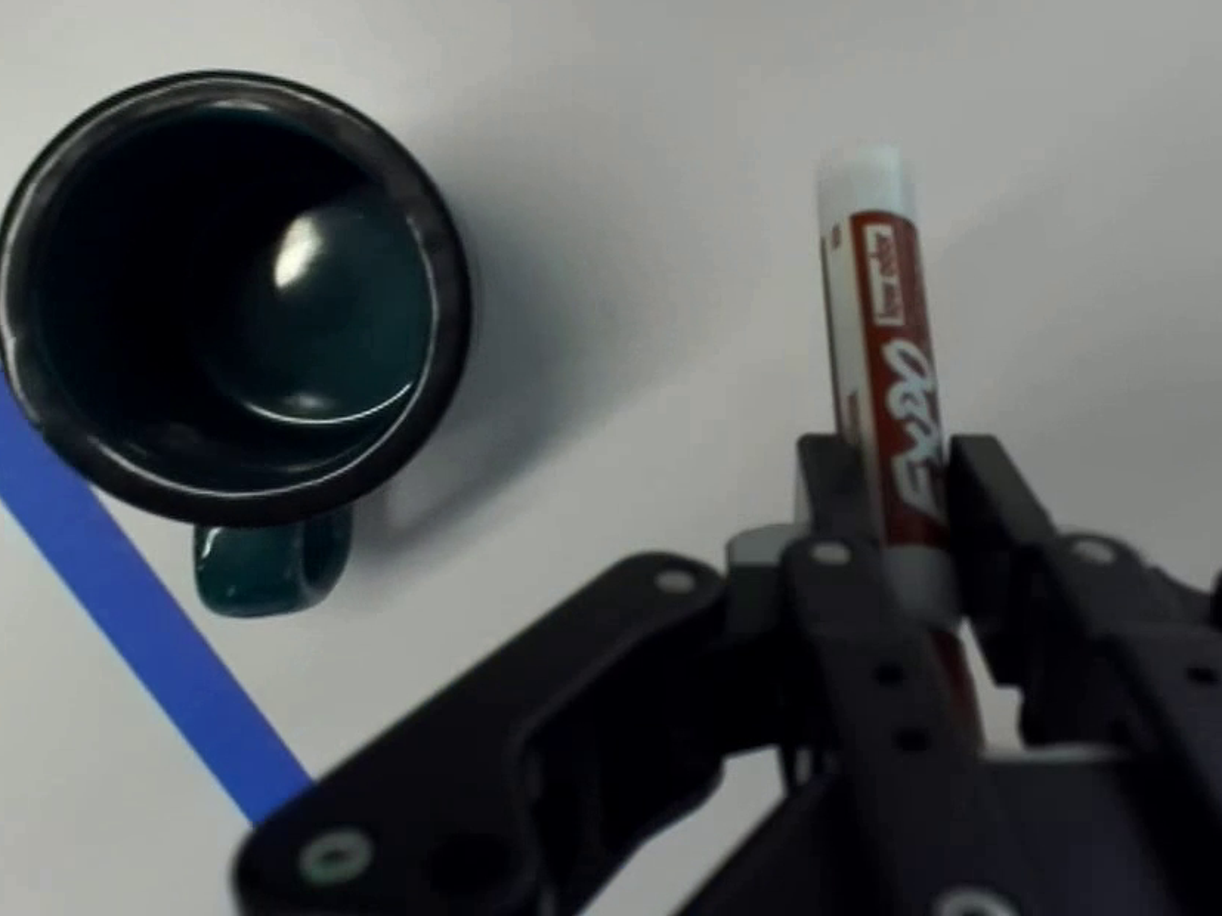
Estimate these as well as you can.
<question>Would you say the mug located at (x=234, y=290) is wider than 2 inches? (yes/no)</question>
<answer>Yes</answer>
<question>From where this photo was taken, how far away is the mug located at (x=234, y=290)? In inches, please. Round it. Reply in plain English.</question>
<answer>Somewhere near 13 inches.</answer>
